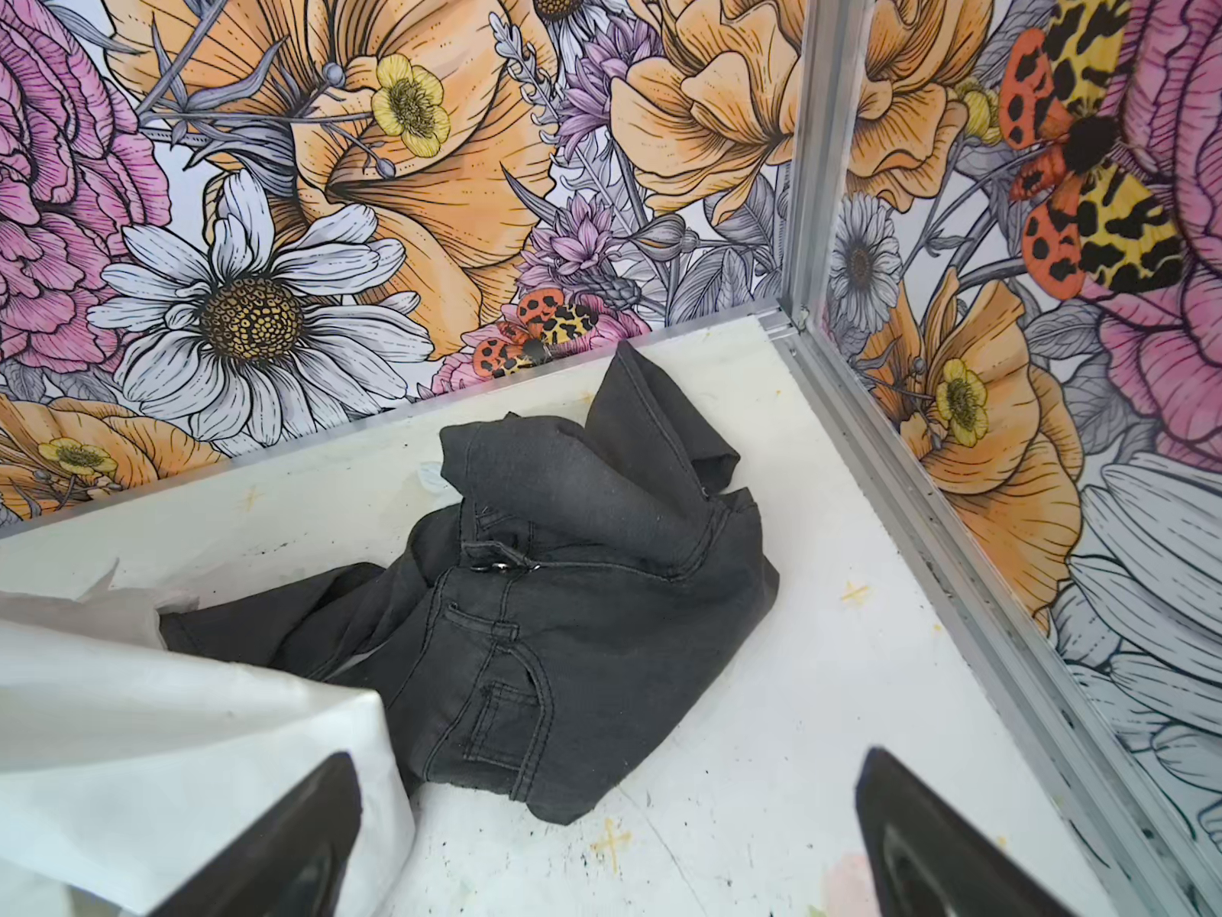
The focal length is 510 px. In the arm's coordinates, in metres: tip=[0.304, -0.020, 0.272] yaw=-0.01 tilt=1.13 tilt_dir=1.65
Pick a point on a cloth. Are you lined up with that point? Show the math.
Cloth: at (567, 603)
Where the gripper would land if it went straight down: (685, 866)
Offset right in the image ~ -0.065 m
Offset up in the image ~ 0.140 m
Image right, in the arm's axes = (cos(yaw), sin(yaw)) = (cos(-0.01), sin(-0.01)) = (1.000, -0.010)
Image up, in the arm's axes = (-sin(yaw), cos(yaw)) = (0.010, 1.000)
Move = offset right * image right + offset up * image up = -0.065 * (1.000, -0.010) + 0.140 * (0.010, 1.000) = (-0.064, 0.141) m
Goal = tip + move = (0.304, -0.020) + (-0.064, 0.141) = (0.240, 0.121) m
Distance to move = sqrt((-0.064)**2 + 0.141**2) = 0.155 m
Lined up (within 0.02 m)? 0.155 >= 0.02, so no
